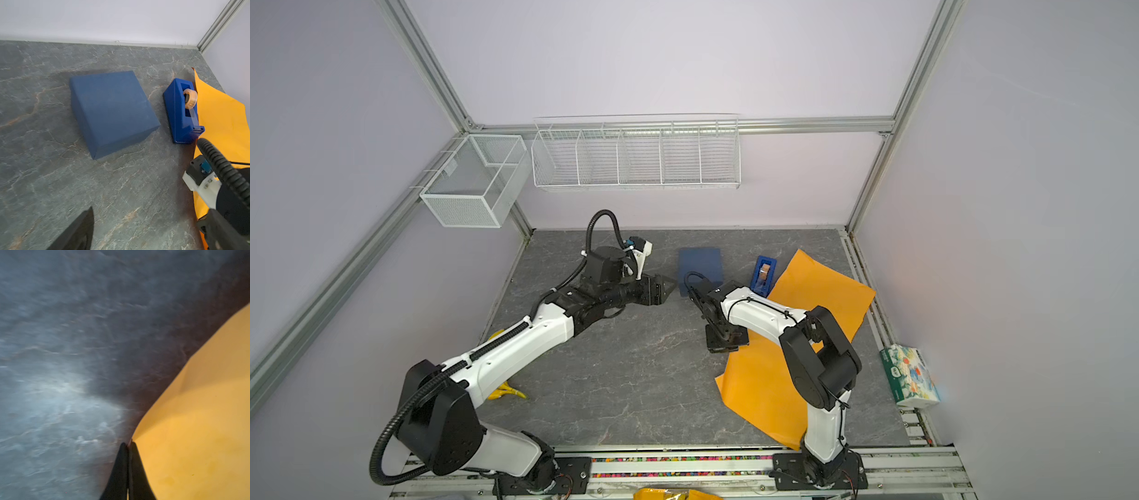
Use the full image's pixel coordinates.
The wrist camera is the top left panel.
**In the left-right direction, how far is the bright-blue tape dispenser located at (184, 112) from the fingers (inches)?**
right by 3.8 in

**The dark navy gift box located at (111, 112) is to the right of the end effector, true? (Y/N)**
N

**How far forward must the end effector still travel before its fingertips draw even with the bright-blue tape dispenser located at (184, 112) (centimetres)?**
29.4 cm

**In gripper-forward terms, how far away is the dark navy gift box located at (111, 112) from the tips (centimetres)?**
19.5 cm

